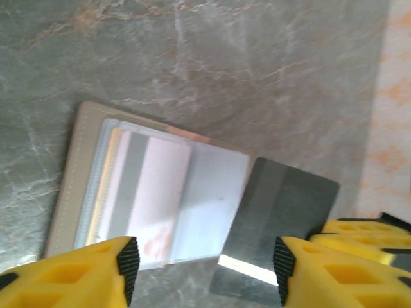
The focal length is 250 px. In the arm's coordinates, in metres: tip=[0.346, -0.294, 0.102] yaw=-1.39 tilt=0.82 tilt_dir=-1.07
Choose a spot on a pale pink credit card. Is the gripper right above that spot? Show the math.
Pale pink credit card: at (160, 192)
Going straight down, the gripper lands at: (107, 193)
Error right in the image ≈ 0.035 m
Error up in the image ≈ -0.008 m
Image right, in the arm's axes = (cos(yaw), sin(yaw)) = (cos(-1.39), sin(-1.39)) = (0.180, -0.984)
Image up, in the arm's axes = (-sin(yaw), cos(yaw)) = (0.984, 0.180)
Move = error right · image right + error up · image up = 0.035 · (0.180, -0.984) + (-0.008) · (0.984, 0.180) = (-0.002, -0.036) m
Goal = tip + move = (0.346, -0.294) + (-0.002, -0.036) = (0.344, -0.330) m
Length of the move = √((-0.002)² + (-0.036)²) = 0.036 m
Lined up (within 0.02 m)? 0.036 ≥ 0.02, so no
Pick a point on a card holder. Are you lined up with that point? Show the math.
Card holder: at (70, 186)
Going straight down, the gripper lands at: (107, 193)
Error right in the image ≈ -0.019 m
Error up in the image ≈ 0.008 m
Image right, in the arm's axes = (cos(yaw), sin(yaw)) = (cos(-1.39), sin(-1.39)) = (0.180, -0.984)
Image up, in the arm's axes = (-sin(yaw), cos(yaw)) = (0.984, 0.180)
Move = error right · image right + error up · image up = -0.019 · (0.180, -0.984) + 0.008 · (0.984, 0.180) = (0.004, 0.020) m
Goal = tip + move = (0.346, -0.294) + (0.004, 0.020) = (0.350, -0.274) m
Length of the move = √(0.004² + 0.020²) = 0.02040 m
Lined up (within 0.02 m)? 0.02040 ≥ 0.02, so no
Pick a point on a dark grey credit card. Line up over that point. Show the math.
Dark grey credit card: at (285, 219)
Going straight down, the gripper lands at: (107, 193)
Error right in the image ≈ 0.067 m
Error up in the image ≈ -0.013 m
Image right, in the arm's axes = (cos(yaw), sin(yaw)) = (cos(-1.39), sin(-1.39)) = (0.180, -0.984)
Image up, in the arm's axes = (-sin(yaw), cos(yaw)) = (0.984, 0.180)
Move = error right · image right + error up · image up = 0.067 · (0.180, -0.984) + (-0.013) · (0.984, 0.180) = (-0.001, -0.068) m
Goal = tip + move = (0.346, -0.294) + (-0.001, -0.068) = (0.345, -0.362) m
Length of the move = √((-0.001)² + (-0.068)²) = 0.068 m
Lined up before moving (within 0.02 m)? 0.068 ≥ 0.02, so no
